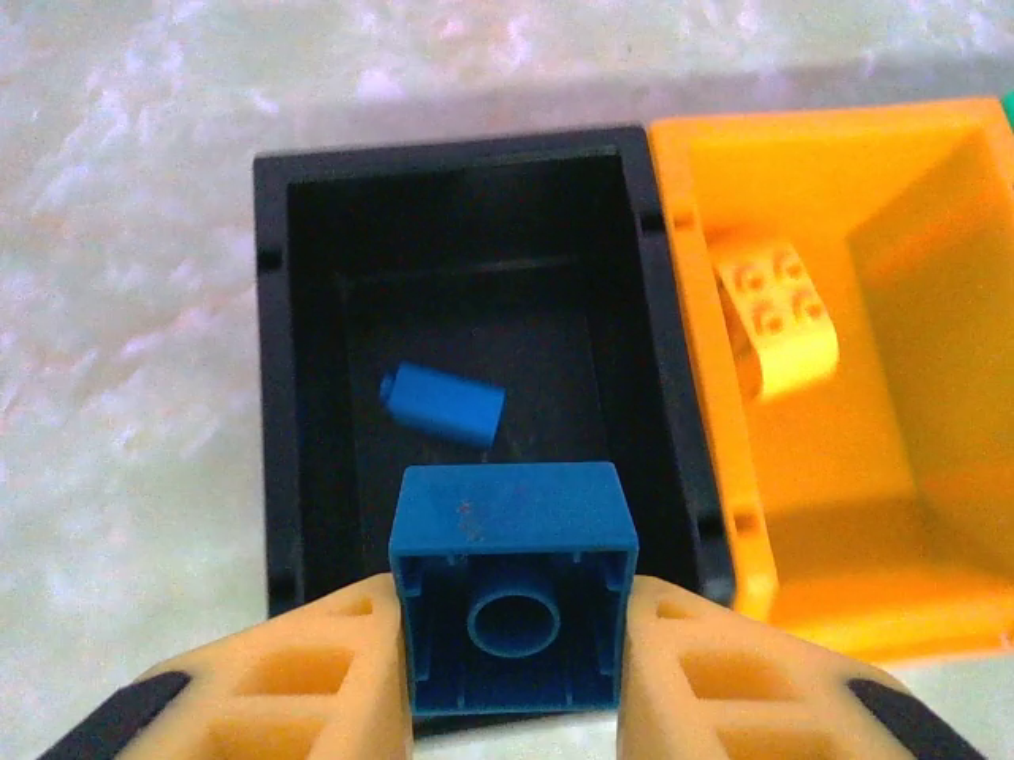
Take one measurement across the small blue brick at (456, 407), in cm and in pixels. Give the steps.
Real span: about 4.3 cm
Opposite edges: (381, 388), (499, 419)
Span in pixels = sqrt((499 - 381)^2 + (419 - 388)^2) = 122 px
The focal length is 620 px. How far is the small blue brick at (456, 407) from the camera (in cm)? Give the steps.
Depth = focal length * real span / span in pixels = 620 * 4.3 / 122 = 21.9 cm
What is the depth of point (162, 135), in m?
0.269
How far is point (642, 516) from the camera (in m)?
0.208
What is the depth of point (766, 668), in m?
0.066
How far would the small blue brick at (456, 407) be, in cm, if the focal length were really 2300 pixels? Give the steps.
Depth = focal length * real span / span in pixels = 2300 * 4.3 / 122 = 81.1 cm
